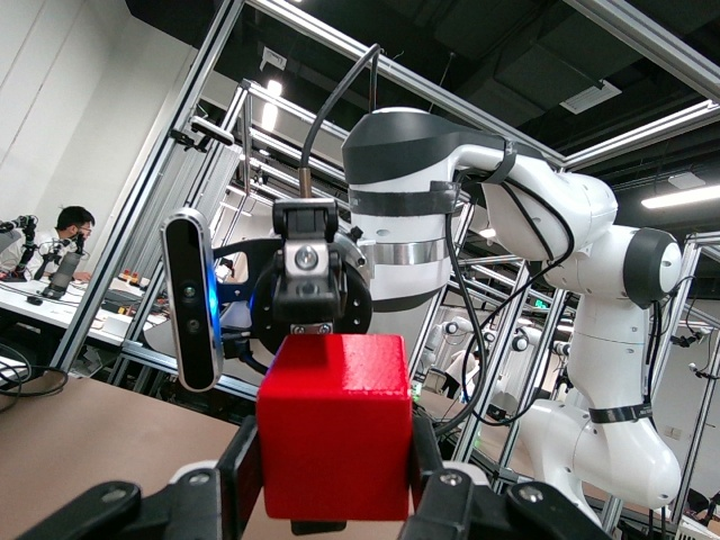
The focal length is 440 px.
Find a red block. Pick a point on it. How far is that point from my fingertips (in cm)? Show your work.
Where the fingertips would meet: at (336, 439), depth ≈ 16.4 cm
Red block: at (333, 396), depth ≈ 13.8 cm
Ahead = object depth - fingertip depth = 13.8 - 16.4 = -2.6 cm
Right of the fingertips ≈ 0.1 cm
Down from the fingertips ≈ -2.4 cm
Distance = √(ahead² + right² + down²) = √((-2.6)² + 0.1² + (-2.4)²) = 3.5 cm
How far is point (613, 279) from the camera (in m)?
0.579
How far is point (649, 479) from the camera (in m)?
0.605
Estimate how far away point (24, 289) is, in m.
1.775
